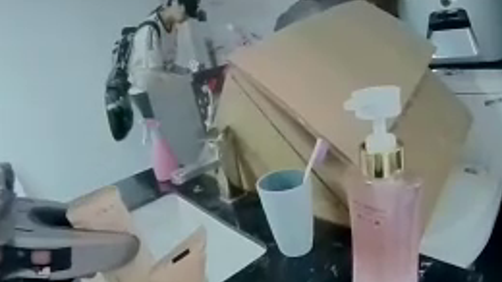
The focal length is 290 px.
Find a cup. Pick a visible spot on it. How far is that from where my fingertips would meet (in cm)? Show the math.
Where the fingertips would meet: at (222, 281), depth ≈ 10.7 cm
Cup: at (284, 196), depth ≈ 39.9 cm
Forward = object depth - fingertip depth = 39.9 - 10.7 = 29.2 cm
Right of the fingertips ≈ 6.8 cm
Down from the fingertips ≈ 1.8 cm
Distance = √(forward² + right² + down²) = √(29.2² + 6.8² + 1.8²) = 30.0 cm
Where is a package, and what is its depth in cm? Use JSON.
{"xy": [288, 89], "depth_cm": 43.4}
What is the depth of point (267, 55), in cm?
46.9
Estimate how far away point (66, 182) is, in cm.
225.5
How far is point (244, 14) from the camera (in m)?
3.230
